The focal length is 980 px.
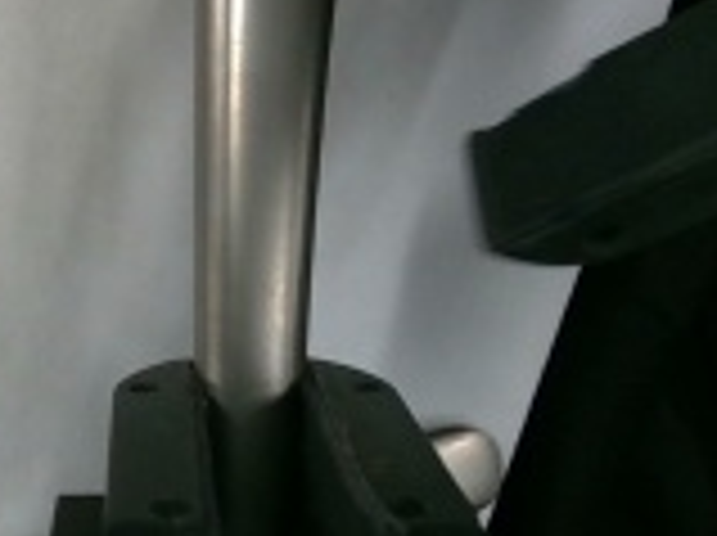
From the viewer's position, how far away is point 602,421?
8.31 inches

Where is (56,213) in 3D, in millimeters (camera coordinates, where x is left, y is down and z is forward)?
(38, -7, 120)

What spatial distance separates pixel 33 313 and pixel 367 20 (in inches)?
2.41

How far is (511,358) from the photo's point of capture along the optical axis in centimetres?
14.8

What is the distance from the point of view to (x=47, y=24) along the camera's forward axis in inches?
4.78

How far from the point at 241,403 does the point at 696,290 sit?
0.168 m

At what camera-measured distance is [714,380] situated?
0.773 feet

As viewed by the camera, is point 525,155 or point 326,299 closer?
point 525,155

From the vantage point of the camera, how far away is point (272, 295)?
8.3 cm

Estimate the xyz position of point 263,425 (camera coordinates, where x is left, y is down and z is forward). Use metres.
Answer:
(0.008, 0.014, 0.086)

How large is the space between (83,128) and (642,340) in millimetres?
140

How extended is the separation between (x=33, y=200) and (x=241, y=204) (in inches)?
1.89

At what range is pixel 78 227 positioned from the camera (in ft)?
0.398

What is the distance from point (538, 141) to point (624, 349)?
113mm

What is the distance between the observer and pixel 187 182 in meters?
0.128

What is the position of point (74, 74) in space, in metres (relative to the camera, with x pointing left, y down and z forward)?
(0.036, -0.025, 0.122)

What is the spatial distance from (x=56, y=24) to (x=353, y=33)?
1.61 inches

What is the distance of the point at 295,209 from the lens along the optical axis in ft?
0.274

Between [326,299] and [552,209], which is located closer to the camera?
[552,209]

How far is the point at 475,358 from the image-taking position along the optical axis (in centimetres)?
14.5
